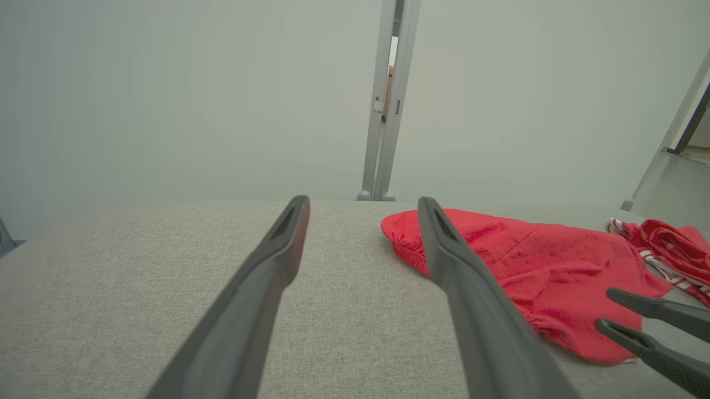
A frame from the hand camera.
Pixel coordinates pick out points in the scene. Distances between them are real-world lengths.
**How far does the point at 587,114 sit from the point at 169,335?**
104.9 cm

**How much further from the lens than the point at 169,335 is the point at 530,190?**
64.3 cm

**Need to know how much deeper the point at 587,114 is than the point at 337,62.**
12.5 cm

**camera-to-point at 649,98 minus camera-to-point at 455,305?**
68.6 cm

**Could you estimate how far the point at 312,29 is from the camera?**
59.8 cm

